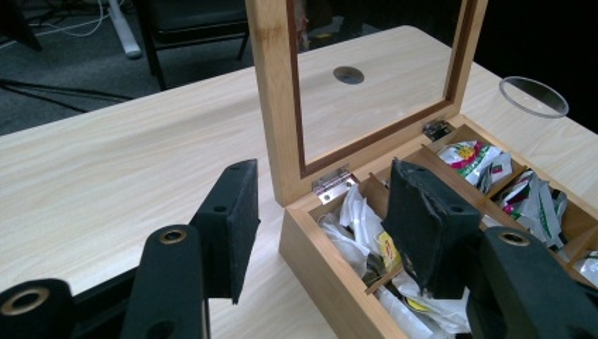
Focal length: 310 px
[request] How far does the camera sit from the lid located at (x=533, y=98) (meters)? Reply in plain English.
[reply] The lid located at (x=533, y=98) is at a depth of 0.341 m.
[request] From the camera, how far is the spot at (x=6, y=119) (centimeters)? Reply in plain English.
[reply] From the lens, the spot at (x=6, y=119) is about 114.7 cm away.
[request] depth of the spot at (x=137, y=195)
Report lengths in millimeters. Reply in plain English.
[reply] The range from the camera to the spot at (x=137, y=195) is 301 mm.
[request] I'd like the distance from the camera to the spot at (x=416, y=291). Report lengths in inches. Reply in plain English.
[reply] From the lens, the spot at (x=416, y=291) is about 8.0 in away.
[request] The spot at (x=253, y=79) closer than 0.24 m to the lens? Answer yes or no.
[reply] no
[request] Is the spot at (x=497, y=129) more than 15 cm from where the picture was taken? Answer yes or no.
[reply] yes
